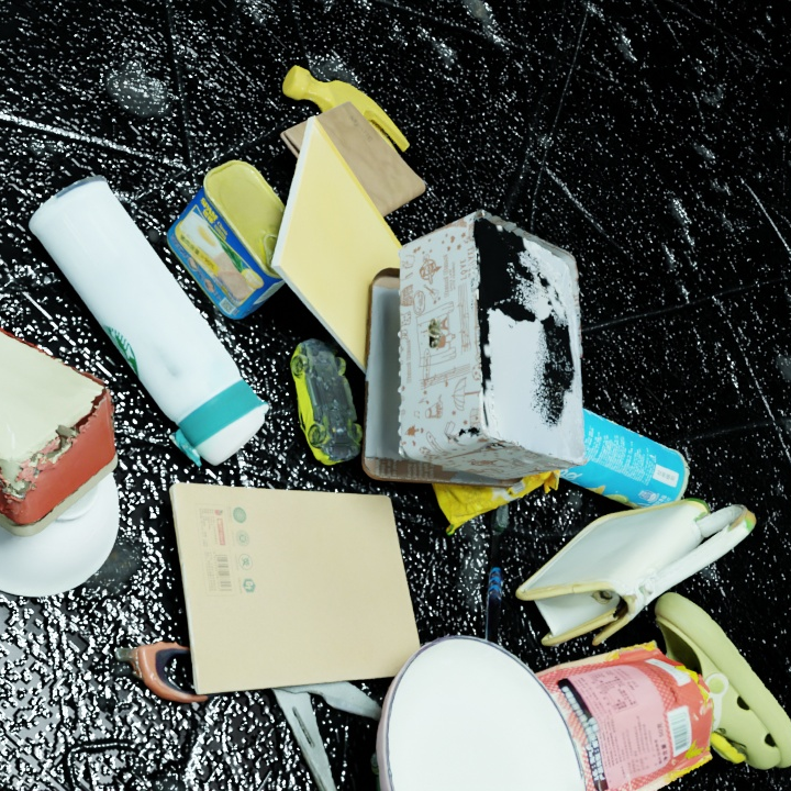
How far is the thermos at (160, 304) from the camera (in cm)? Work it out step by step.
Opposite edges: (56, 194), (239, 449)
Physical size across the view ≈ 23.3 cm
Size in the image = √((239 - 56)² + (449 - 194)²) = 314 px
Focal length ≈ 1010 px
Distance from the camera = focal length · physical size / size in the image = 1010 · 23.3 / 314 = 74.9 cm
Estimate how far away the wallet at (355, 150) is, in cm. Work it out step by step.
Opposite edges: (301, 122), (395, 210)
Physical size across the view ≈ 11.7 cm
Size in the image = √((395 - 301)² + (210 - 122)²) = 129 px
Distance from the camera = focal length · physical size / size in the image = 1010 · 11.7 / 129 = 91.6 cm
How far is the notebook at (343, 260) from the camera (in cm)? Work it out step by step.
Opposite edges: (314, 119), (363, 370)
Physical size across the view ≈ 21.1 cm
Size in the image = √((363 - 314)² + (370 - 119)²) = 256 px
Distance from the camera = focal length · physical size / size in the image = 1010 · 21.1 / 256 = 83.2 cm
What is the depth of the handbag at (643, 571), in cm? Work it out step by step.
Opposite edges: (543, 644), (740, 505)
Physical size across the view ≈ 20.2 cm
Size in the image = √((740 - 543)² + (644 - 505)²) = 241 px
Distance from the camera = focal length · physical size / size in the image = 1010 · 20.2 / 241 = 84.7 cm
